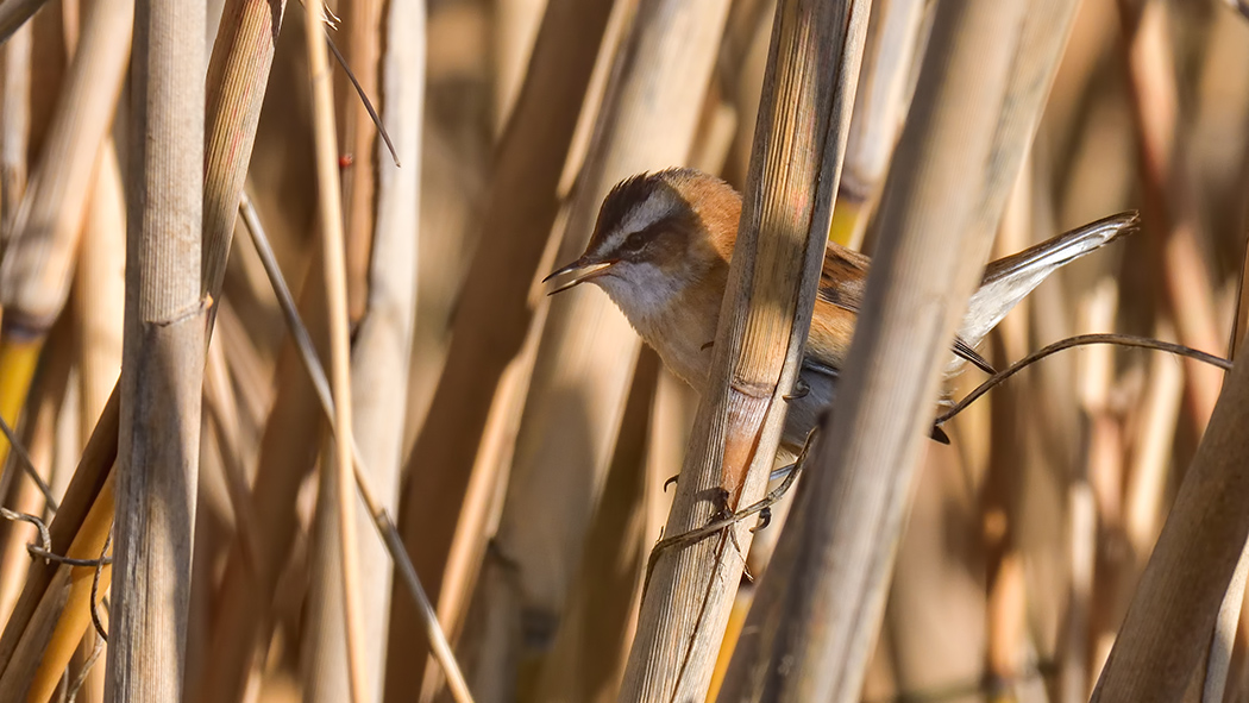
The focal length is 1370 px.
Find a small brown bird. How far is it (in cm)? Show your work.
Pixel: (691, 278)
Edge pixels: (551, 274), (1135, 228)
Apparent span = √((1135 − 551)² + (274 − 228)²) = 586 px
Actual span ≈ 13.4 cm
Depth = focal length × actual span / apparent span = 1370 × 13.4 / 586 = 31.3 cm
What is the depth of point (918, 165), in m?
0.172
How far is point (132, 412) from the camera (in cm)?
20.4
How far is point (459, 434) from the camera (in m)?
0.337
